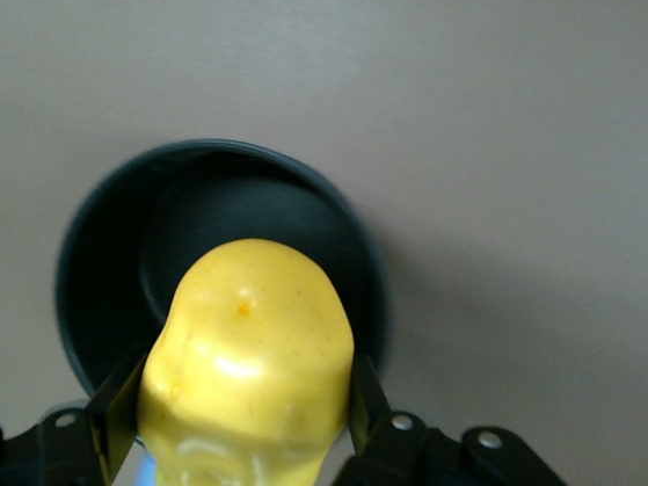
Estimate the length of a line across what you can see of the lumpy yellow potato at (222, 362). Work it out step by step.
Real size: about 6.5 cm
Endpoints: (146, 362), (351, 362)
Size in the image = 351 - 146 = 205 px
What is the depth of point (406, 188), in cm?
27.7
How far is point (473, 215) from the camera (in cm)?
27.3
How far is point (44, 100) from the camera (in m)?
0.309
